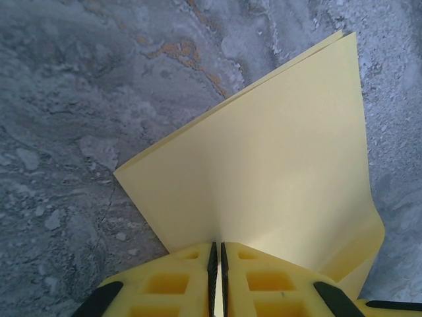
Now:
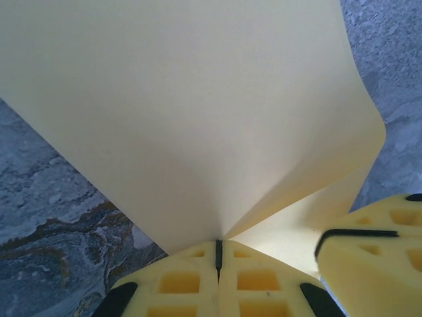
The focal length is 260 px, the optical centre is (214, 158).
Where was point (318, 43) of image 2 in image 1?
[350, 161]
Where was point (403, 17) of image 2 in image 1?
[411, 135]
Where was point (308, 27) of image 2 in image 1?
[345, 152]
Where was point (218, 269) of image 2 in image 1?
on the gripper
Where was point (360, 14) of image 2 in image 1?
[381, 137]
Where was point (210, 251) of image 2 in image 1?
on the gripper
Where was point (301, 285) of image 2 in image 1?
on the gripper
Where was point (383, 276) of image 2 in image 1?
out of view
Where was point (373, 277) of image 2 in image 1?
out of view
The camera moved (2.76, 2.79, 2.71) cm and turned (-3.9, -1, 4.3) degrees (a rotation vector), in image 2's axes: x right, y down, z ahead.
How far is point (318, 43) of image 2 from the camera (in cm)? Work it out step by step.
Match in image 1: (350, 161)
Lens distortion: small
Corrected for the turn = (350, 161) rotated by (3.9, 1, -4.3) degrees = (355, 133)
Disparity in y = 133 - 43 = 90 px
Pixels from centre = 133 - 158 = -25 px
Depth = (focal length × move down - pixels from centre × move ahead) / disparity = (260 × 2.79 - (-25) × 2.71) / 90 = (725.4 - (-67.75)) / 90 = 793.15 / 90 = 8.8 cm
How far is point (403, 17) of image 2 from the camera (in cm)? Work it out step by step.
Match in image 1: (411, 135)
Lens distortion: small
Corrected for the turn = (411, 135) rotated by (3.9, 1, -4.3) degrees = (417, 101)
Disparity in y = 101 - 17 = 84 px
Pixels from centre = 101 - 158 = -57 px
Depth = (focal length × move down - pixels from centre × move ahead) / disparity = (260 × 2.79 - (-57) × 2.71) / 84 = (725.4 - (-154.47)) / 84 = 879.87 / 84 = 10.5 cm
